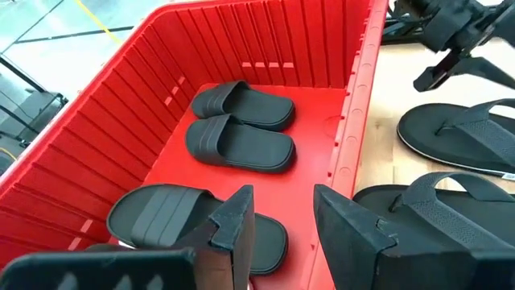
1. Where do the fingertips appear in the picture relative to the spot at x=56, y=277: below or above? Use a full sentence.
In the picture, the fingertips are above the spot at x=56, y=277.
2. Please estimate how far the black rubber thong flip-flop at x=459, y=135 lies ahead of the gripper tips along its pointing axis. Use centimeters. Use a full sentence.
In the gripper's forward direction, the gap from the tips to the black rubber thong flip-flop at x=459, y=135 measures 28.1 centimeters.
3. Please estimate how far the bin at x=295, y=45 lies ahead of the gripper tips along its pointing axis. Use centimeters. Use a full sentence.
In the gripper's forward direction, the gap from the tips to the bin at x=295, y=45 measures 40.3 centimeters.
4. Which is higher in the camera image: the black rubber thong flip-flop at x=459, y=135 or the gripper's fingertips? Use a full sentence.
The black rubber thong flip-flop at x=459, y=135 is higher in the camera image.
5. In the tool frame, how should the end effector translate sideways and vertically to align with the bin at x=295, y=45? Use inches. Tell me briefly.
Go 2.1 inches right and 2.7 inches up.
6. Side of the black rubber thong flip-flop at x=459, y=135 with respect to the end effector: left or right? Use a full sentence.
To reach the black rubber thong flip-flop at x=459, y=135, the hand has to go right.
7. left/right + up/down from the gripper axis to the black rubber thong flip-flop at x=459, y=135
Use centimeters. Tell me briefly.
The gripper should go 29.3 centimeters right and 6.2 centimeters down.
